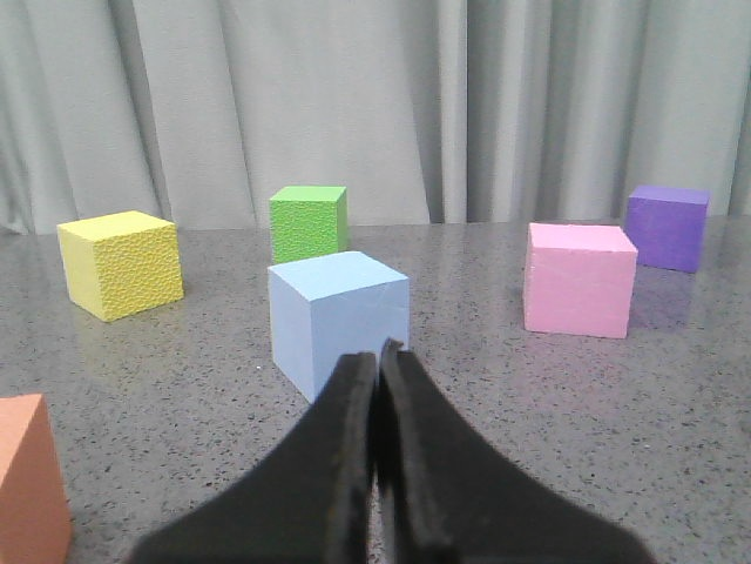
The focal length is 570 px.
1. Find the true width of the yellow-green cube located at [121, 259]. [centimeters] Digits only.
8.1
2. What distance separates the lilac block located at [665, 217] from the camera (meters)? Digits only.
0.490
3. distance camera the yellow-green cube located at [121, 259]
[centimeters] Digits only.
40.2
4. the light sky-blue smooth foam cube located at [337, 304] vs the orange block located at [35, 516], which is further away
light sky-blue smooth foam cube
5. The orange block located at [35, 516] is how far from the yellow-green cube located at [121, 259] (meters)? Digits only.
0.242
